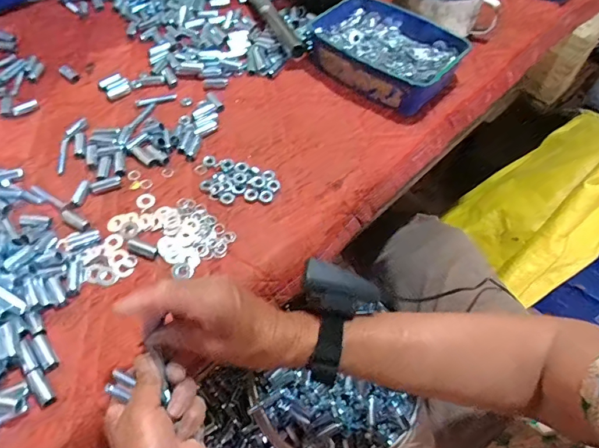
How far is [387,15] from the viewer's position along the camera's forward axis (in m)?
0.690

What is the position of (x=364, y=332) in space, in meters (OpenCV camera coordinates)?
(0.057, 0.096, 0.398)

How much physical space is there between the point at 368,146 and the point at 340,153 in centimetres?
3.9

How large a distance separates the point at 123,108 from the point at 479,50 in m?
0.556

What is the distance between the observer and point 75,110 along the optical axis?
60.4 cm

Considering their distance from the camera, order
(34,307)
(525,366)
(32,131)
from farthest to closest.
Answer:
(32,131) > (34,307) > (525,366)

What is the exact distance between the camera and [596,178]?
0.733 m

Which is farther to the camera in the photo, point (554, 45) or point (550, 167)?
point (550, 167)

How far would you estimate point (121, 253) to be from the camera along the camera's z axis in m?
0.485

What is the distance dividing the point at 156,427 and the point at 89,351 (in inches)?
5.30

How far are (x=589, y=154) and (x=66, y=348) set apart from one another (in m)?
0.888

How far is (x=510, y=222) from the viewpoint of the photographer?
0.871 metres

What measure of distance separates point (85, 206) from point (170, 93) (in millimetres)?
212

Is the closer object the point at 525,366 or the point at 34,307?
the point at 525,366

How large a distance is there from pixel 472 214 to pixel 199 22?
648 millimetres

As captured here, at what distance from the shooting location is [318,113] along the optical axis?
2.085 ft

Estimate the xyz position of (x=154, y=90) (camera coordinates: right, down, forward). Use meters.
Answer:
(-0.208, -0.191, 0.635)

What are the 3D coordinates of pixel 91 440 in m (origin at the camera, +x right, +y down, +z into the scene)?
(-0.187, 0.195, 0.398)

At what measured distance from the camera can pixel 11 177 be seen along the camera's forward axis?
52.7cm

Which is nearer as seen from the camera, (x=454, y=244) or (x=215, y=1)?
(x=454, y=244)

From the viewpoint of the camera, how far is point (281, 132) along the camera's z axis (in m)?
0.606

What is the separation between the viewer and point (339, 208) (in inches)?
21.21

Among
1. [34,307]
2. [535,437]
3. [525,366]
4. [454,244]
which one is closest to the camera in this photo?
[525,366]
